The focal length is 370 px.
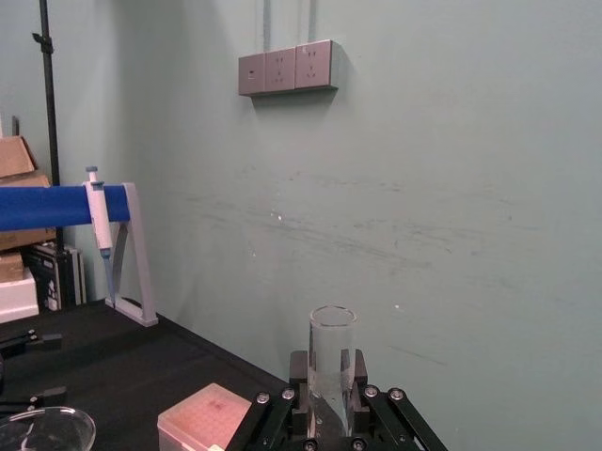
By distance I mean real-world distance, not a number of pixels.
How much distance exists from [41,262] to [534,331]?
6.110ft

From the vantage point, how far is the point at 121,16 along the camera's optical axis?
48.88 inches

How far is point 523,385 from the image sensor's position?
0.619 metres

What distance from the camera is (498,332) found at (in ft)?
2.081

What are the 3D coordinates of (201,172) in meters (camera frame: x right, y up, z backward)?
(-0.300, 0.172, -1.078)

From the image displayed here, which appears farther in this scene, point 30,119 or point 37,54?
point 30,119

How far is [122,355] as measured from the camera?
61.9cm

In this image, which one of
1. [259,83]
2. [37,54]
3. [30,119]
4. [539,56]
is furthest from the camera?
[30,119]

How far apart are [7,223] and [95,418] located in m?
0.328

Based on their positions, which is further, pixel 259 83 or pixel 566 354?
pixel 259 83

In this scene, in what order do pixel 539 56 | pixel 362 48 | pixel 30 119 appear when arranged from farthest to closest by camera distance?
pixel 30 119
pixel 362 48
pixel 539 56

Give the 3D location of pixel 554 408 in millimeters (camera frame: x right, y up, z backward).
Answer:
(405, -288, -595)

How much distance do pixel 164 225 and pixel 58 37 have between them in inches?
41.16

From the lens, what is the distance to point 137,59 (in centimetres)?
121.4

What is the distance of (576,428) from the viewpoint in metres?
0.580

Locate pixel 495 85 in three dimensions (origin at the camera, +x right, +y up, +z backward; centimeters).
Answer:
(30.8, 23.6, -59.4)

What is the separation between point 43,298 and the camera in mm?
1626

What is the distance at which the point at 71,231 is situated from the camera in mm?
1744

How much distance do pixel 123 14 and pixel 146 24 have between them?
0.493ft

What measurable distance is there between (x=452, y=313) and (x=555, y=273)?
0.181m

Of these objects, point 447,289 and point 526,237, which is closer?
point 526,237

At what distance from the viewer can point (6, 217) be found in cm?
56.1

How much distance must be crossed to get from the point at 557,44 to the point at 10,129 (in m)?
2.631
